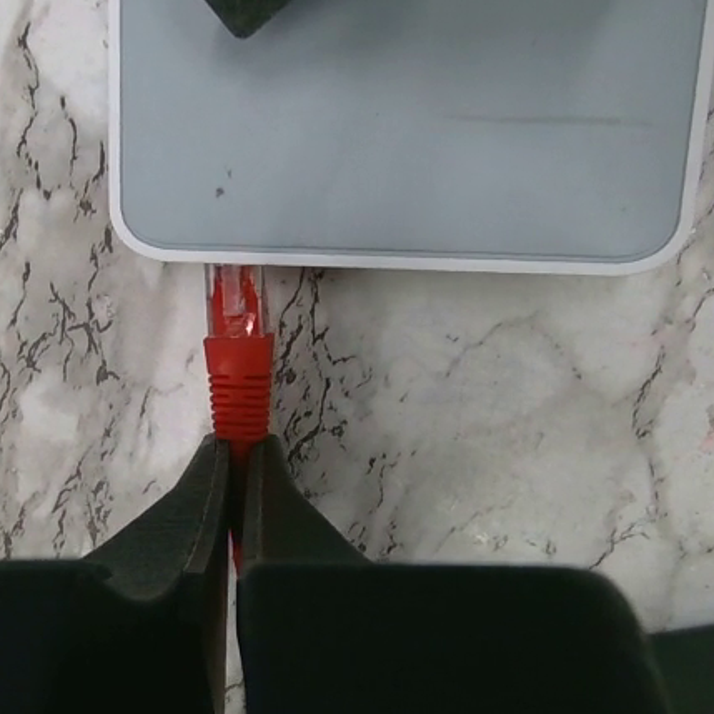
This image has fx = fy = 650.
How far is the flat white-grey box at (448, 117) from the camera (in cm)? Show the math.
Real size ≈ 10.3 cm
Edge pixels: (110, 117), (706, 117)
Size in pixels = 706 - 110 = 596 px
Distance = focal length · real size / size in pixels = 650 · 10.3 / 596 = 11.2 cm
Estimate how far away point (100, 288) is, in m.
0.152
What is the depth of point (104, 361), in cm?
15.5
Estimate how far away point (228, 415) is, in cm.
12.9
